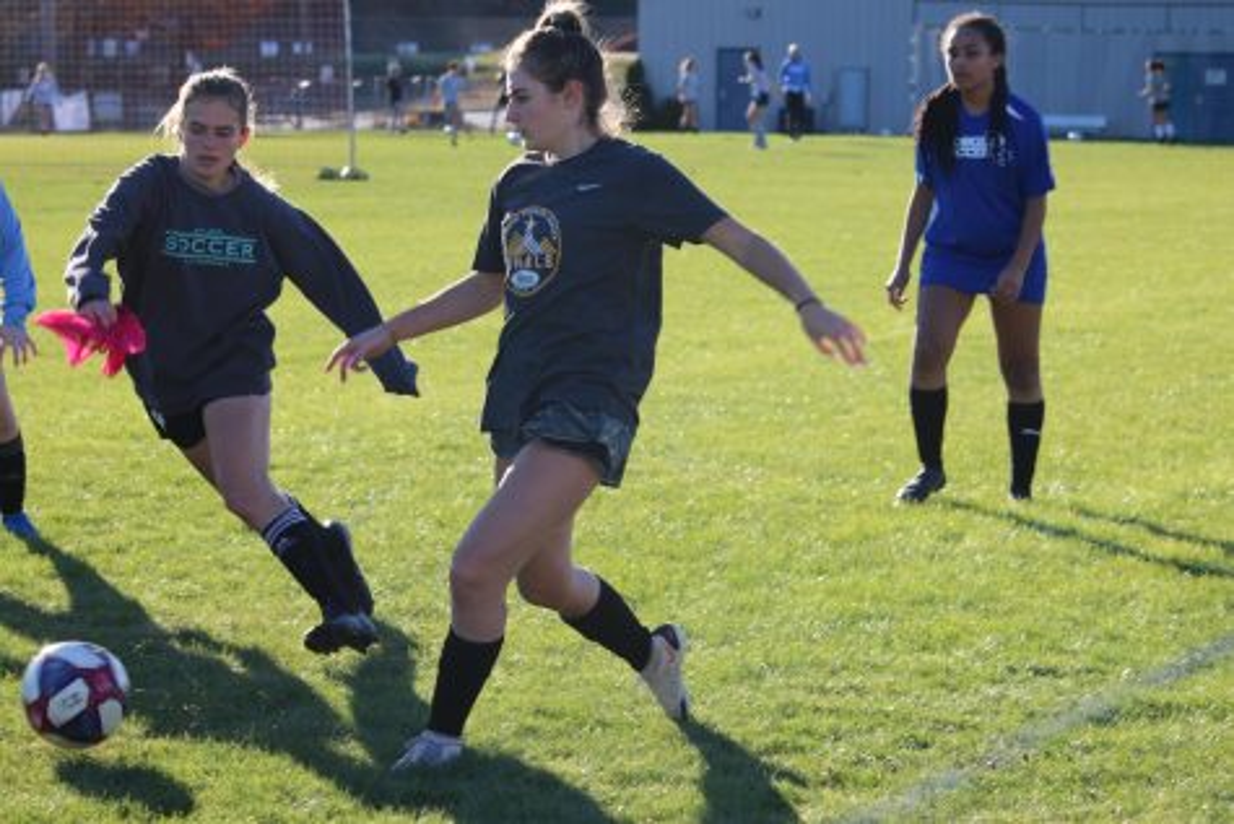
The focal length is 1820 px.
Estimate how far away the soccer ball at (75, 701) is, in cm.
460.2
